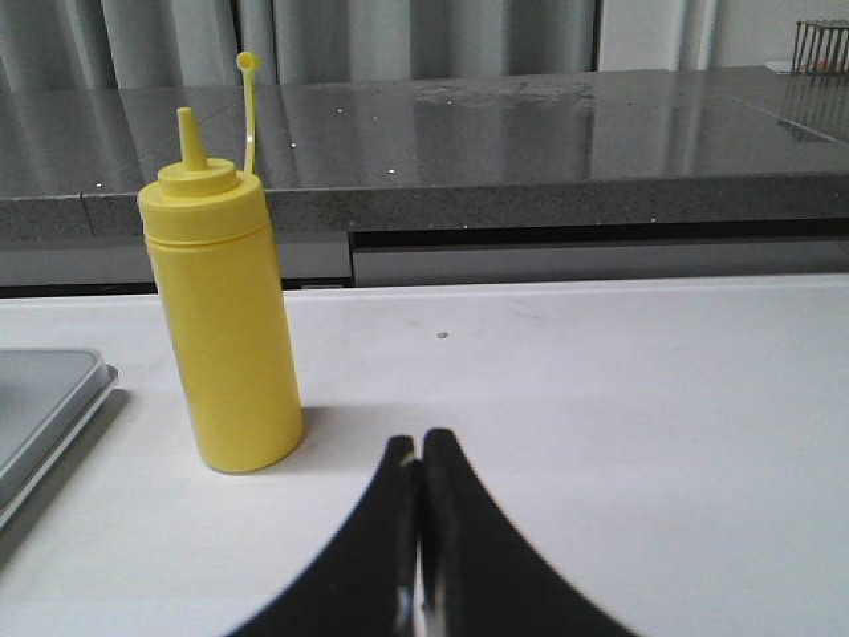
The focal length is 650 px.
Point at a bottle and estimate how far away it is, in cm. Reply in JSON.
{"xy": [204, 212], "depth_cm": 31.0}
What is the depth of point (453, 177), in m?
0.57
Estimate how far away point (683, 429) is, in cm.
40.2
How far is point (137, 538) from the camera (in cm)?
34.1
